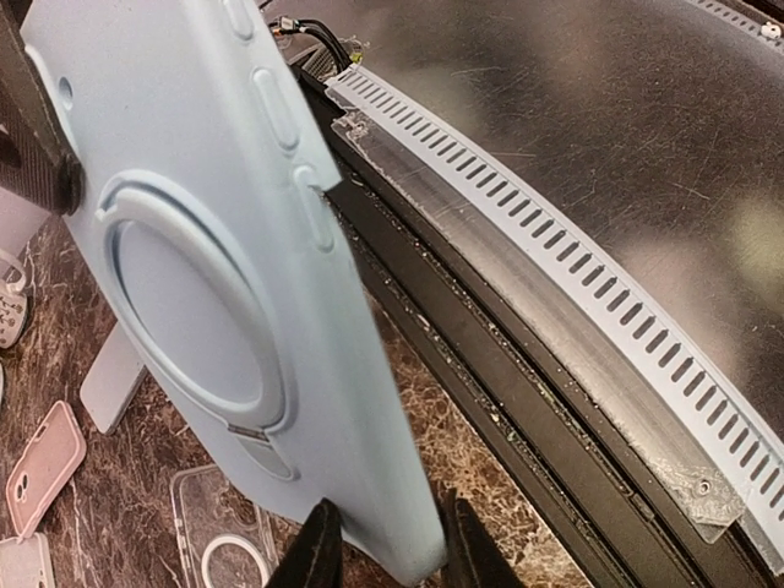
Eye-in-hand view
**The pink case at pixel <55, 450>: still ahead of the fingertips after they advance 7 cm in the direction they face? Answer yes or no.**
Yes.

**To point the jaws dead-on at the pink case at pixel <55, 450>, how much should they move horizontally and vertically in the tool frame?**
Move 12.7 in left and 6.9 in down.

